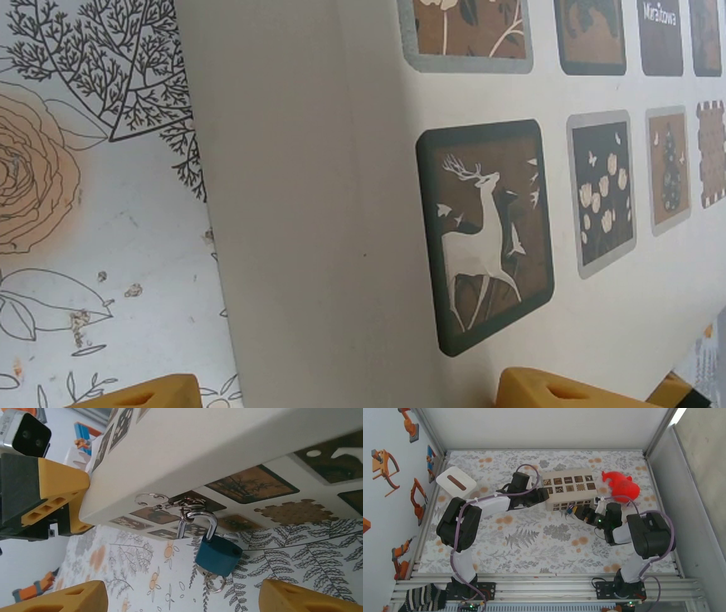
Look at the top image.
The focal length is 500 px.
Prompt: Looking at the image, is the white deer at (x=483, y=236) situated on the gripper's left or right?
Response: right

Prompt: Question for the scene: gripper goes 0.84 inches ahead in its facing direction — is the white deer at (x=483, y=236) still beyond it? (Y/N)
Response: N

